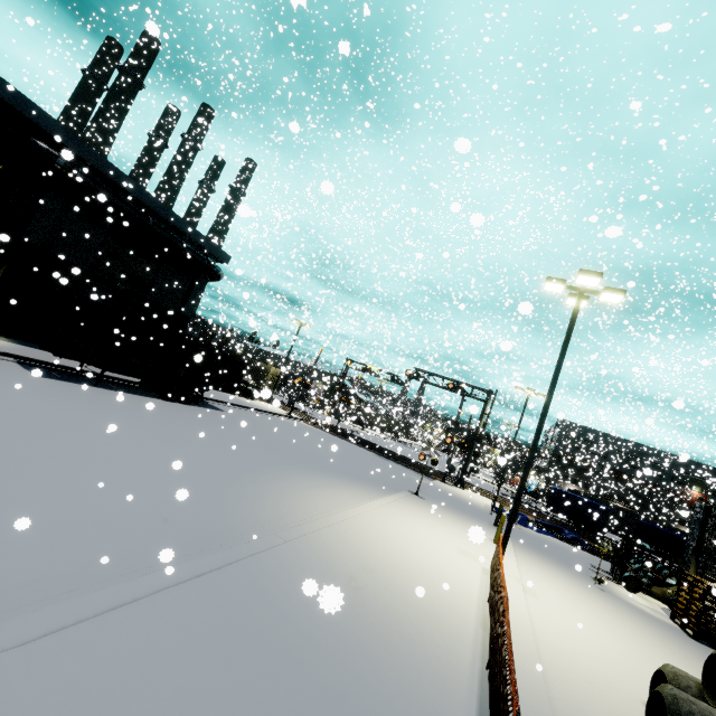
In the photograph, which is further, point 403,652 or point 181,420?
point 181,420

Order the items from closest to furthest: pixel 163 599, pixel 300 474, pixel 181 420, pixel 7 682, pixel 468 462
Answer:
pixel 7 682 < pixel 163 599 < pixel 300 474 < pixel 181 420 < pixel 468 462

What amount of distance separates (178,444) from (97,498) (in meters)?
5.65

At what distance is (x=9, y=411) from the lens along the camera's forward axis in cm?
943

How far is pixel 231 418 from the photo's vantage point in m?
21.9

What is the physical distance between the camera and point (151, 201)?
21922 mm

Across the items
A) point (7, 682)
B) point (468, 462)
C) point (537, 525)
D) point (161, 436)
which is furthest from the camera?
point (468, 462)

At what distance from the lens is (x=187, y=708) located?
10.7 feet

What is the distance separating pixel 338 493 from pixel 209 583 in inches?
365

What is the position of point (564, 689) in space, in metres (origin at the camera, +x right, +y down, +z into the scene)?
(3.61, 5.80, 6.26)

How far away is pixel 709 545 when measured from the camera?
1709cm

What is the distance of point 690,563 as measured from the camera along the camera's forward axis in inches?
696

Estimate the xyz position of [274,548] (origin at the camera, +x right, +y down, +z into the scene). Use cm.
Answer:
(-161, 369, 693)

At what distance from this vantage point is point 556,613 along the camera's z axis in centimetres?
987

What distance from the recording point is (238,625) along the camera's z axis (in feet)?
14.8

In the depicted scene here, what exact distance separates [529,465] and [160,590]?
1074 centimetres

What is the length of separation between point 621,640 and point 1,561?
13.8 m

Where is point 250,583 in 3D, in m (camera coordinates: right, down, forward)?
(-1.66, 3.47, 5.51)

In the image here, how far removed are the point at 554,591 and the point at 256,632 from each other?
37.8ft

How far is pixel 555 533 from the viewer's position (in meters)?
24.7

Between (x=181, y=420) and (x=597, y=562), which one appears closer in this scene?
(x=181, y=420)

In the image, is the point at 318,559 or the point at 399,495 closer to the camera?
the point at 318,559

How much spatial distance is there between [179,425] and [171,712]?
1332cm
